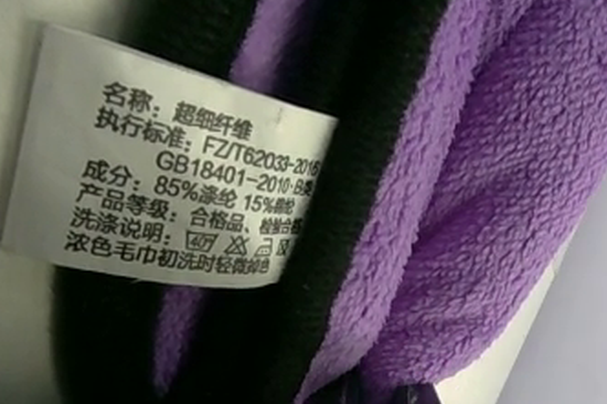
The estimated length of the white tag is 30mm.
